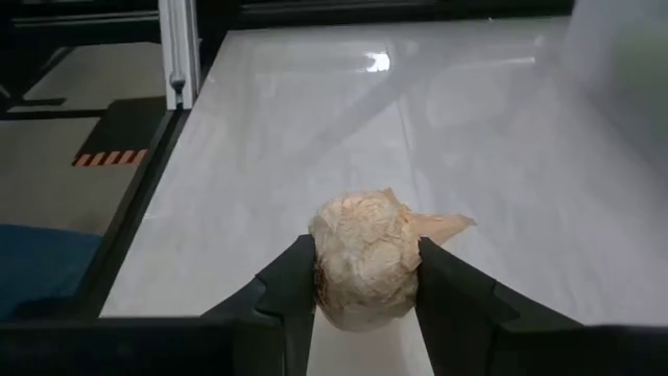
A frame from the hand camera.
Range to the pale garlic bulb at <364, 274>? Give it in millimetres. That's 88 millimetres.
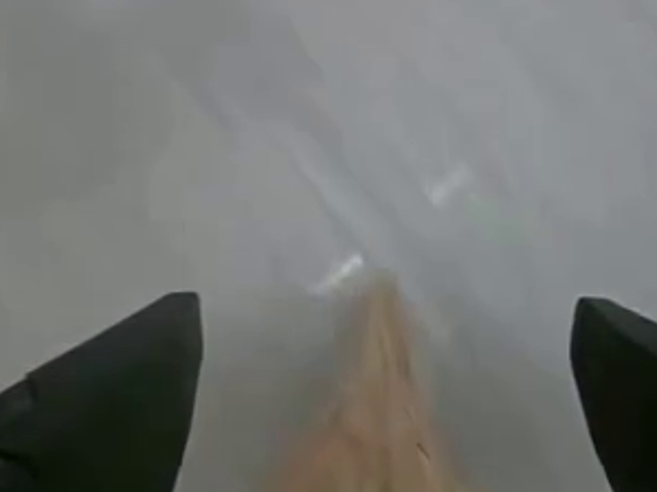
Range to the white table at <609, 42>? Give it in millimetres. That's 157 millimetres.
